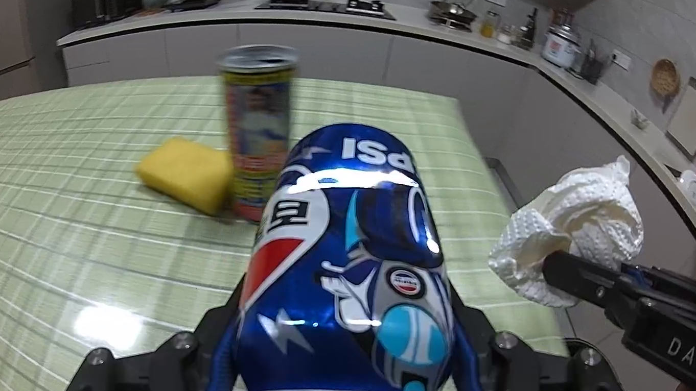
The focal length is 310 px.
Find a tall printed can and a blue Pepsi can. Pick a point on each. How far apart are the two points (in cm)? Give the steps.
Tall printed can: at (259, 136), depth: about 19.6 cm
Blue Pepsi can: at (346, 270), depth: about 7.3 cm
Offset in the image plane: about 8.0 cm
Depth offset = 19.6 - 7.3 = 12.3 cm
Distance = sqrt(offset in the image plane^2 + depth offset^2) = sqrt(8.0^2 + 12.3^2) = 14.7 cm
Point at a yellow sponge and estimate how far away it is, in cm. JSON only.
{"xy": [185, 179], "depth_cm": 23.6}
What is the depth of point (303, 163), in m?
0.104
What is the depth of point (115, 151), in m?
0.292
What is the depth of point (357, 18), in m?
1.329
